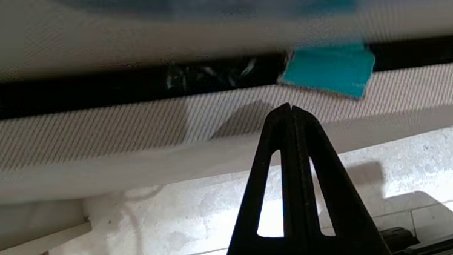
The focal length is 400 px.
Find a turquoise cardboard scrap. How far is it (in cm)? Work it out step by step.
Location: (330, 68)
Edge pixels: (291, 57), (371, 73)
Span in the image = √((371 − 291)² + (73 − 57)²) = 82 px
Physical span ≈ 2.7 cm
Depth = focal length × physical span / span in the image = 400 × 2.7 / 82 = 13.2 cm
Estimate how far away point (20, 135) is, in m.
0.128
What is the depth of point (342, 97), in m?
0.137
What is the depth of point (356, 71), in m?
0.131
